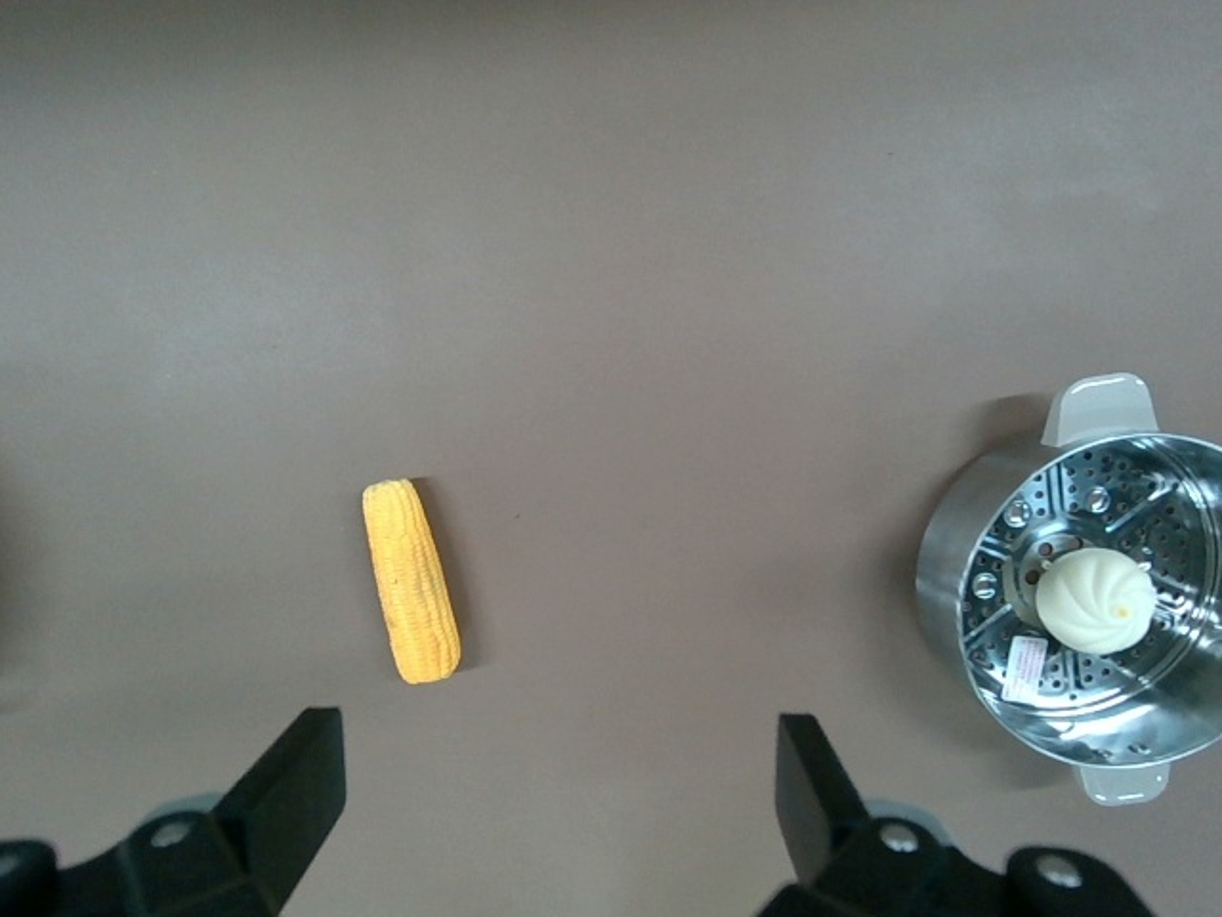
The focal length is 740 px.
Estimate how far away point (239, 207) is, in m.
0.545
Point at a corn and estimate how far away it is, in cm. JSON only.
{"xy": [417, 612], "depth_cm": 53.7}
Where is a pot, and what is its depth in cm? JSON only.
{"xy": [1110, 482], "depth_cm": 55.9}
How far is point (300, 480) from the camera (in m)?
0.572
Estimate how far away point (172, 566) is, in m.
0.582
